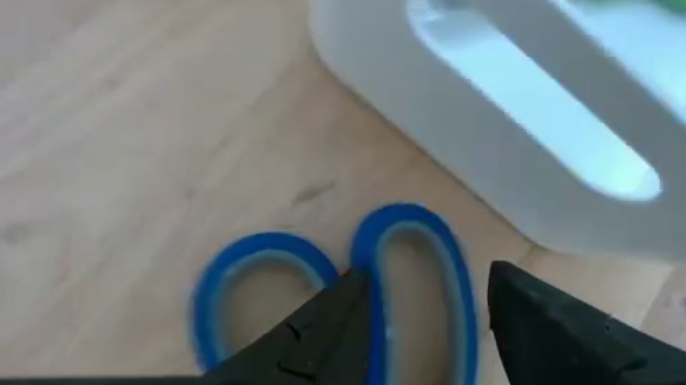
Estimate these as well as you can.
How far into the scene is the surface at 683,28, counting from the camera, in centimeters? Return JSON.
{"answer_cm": 15.8}
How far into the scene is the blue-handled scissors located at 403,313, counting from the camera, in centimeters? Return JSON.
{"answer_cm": 12.9}
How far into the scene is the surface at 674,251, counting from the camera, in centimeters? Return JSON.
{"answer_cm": 8.9}
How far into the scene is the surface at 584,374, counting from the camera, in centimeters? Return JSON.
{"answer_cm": 6.1}
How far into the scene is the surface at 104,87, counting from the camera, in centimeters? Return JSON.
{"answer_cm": 12.6}
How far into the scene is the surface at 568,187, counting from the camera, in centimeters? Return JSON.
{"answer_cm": 9.7}
